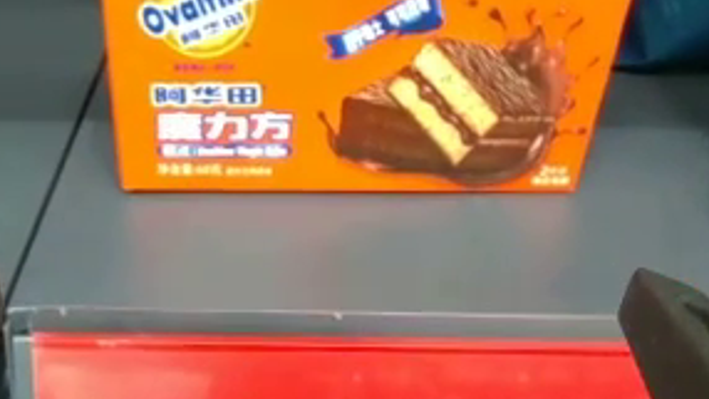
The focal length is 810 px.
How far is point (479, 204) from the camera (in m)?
0.317
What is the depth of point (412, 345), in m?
0.256
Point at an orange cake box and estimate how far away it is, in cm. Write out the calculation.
Location: (365, 28)
Opposite edges: (107, 35), (618, 35)
Apparent size = 618 - 107 = 511 px
Actual size ~ 17.8 cm
Depth = focal length * actual size / apparent size = 810 * 17.8 / 511 = 28.2 cm
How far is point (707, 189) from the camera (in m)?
0.327
